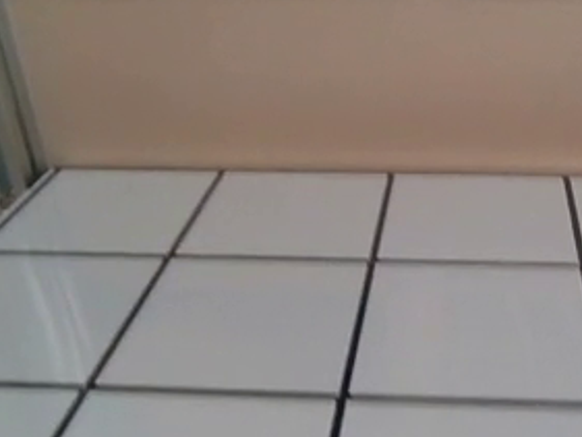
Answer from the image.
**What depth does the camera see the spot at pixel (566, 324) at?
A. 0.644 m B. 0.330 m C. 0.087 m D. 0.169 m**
B.

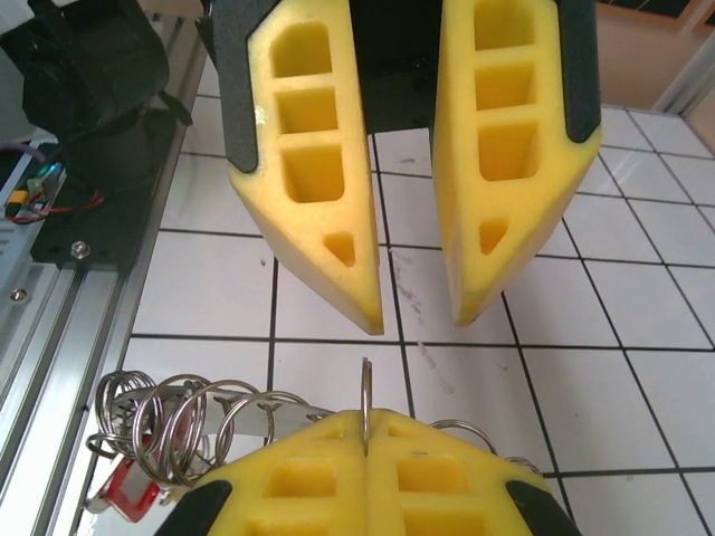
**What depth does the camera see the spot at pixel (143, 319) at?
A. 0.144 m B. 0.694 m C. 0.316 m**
C.

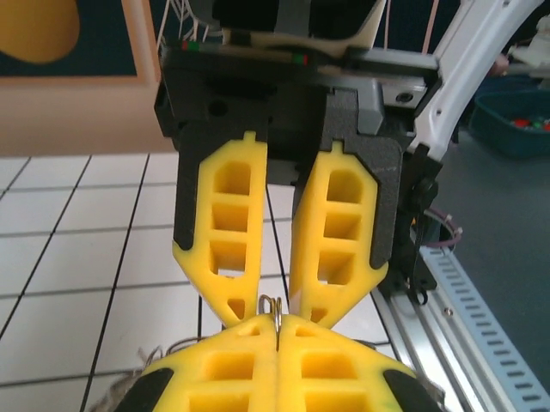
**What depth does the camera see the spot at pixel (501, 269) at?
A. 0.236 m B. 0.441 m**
B.

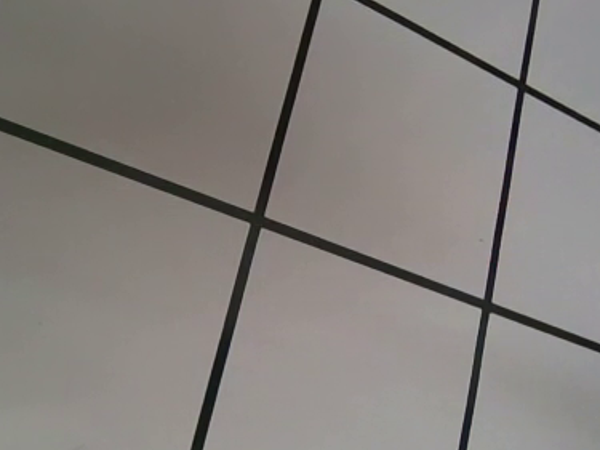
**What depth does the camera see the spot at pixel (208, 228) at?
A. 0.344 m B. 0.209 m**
B.

